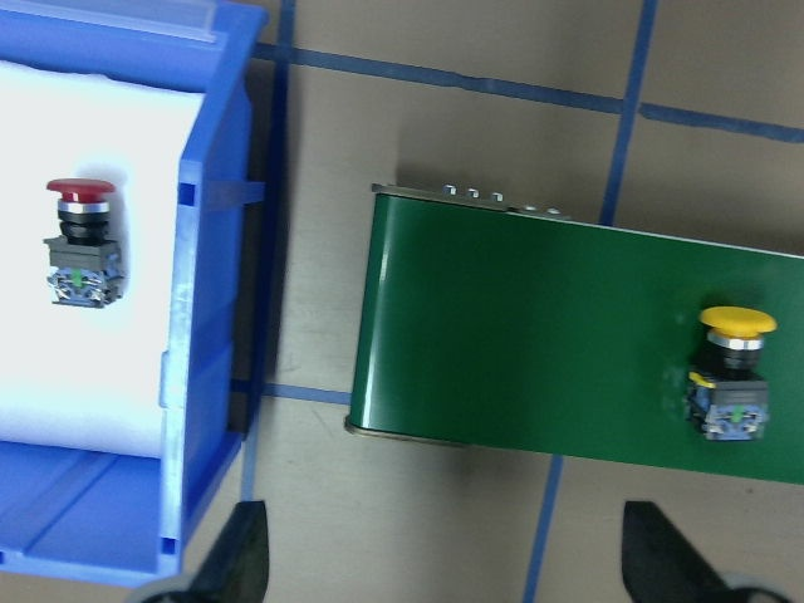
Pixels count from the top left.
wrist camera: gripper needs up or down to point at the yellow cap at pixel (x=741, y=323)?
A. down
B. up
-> B
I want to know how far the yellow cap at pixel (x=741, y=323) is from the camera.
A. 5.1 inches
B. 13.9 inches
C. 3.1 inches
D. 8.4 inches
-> B
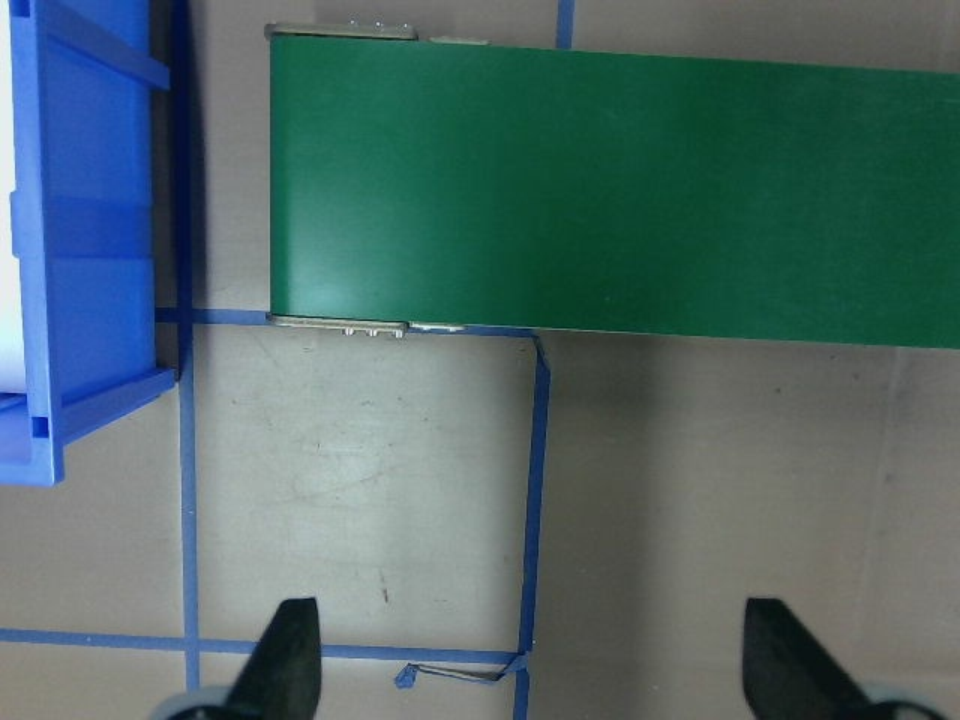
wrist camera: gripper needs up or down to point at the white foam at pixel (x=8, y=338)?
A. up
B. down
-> A
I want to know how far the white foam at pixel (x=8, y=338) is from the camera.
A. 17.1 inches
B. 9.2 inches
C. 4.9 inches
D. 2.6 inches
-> A
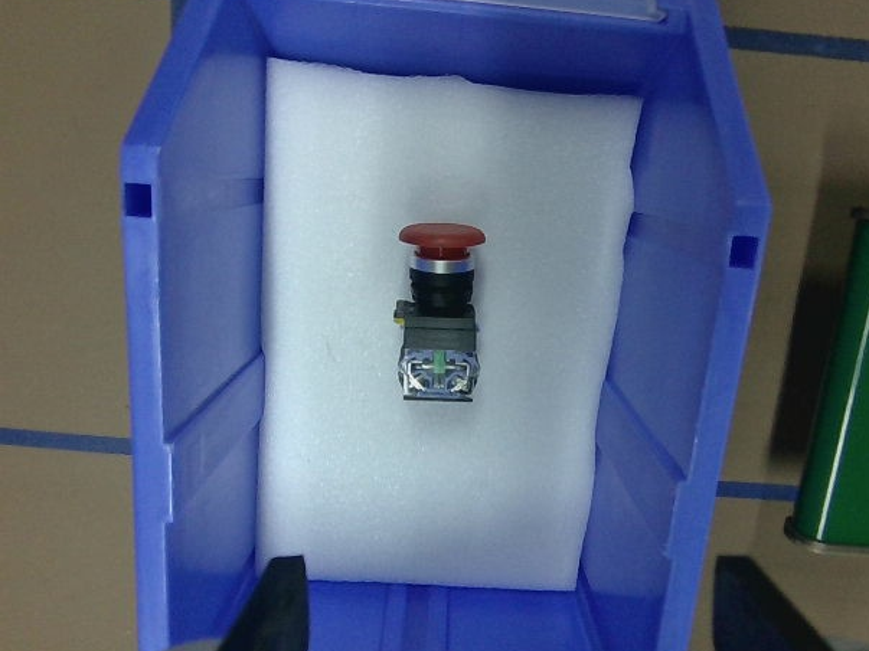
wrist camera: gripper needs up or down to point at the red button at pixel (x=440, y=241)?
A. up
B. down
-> A
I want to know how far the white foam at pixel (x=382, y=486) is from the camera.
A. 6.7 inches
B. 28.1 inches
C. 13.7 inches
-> C
